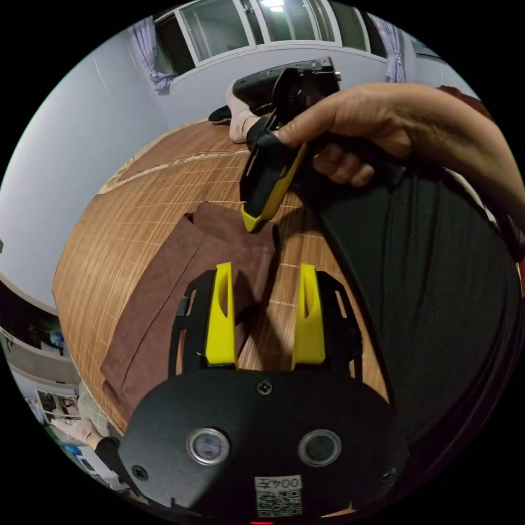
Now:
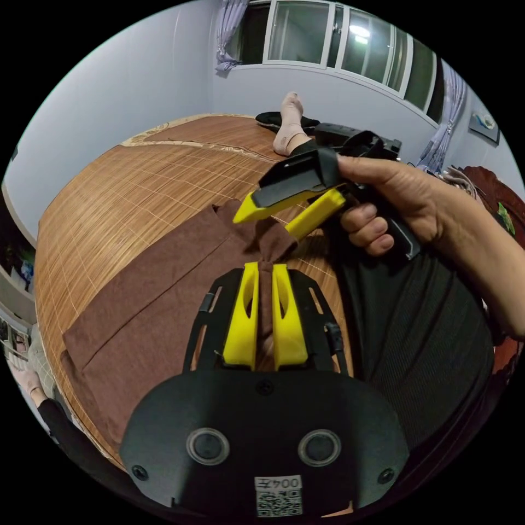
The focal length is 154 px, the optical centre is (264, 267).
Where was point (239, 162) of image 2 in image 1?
[202, 166]
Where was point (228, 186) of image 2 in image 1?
[197, 192]
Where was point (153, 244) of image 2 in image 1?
[148, 266]
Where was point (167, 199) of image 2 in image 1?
[150, 224]
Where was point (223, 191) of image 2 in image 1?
[194, 198]
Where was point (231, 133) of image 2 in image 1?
[190, 142]
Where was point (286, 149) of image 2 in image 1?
[242, 135]
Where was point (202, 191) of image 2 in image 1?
[177, 205]
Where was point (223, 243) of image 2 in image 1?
[201, 243]
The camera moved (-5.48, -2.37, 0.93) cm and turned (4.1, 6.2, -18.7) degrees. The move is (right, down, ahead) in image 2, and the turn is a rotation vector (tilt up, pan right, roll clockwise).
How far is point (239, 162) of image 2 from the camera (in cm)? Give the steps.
Same point in image 1: (202, 166)
Lens distortion: too large to triangulate
Estimated depth ≈ 40.8 cm
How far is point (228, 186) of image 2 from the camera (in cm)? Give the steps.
Same point in image 1: (197, 192)
Lens distortion: too large to triangulate
Estimated depth ≈ 34.0 cm
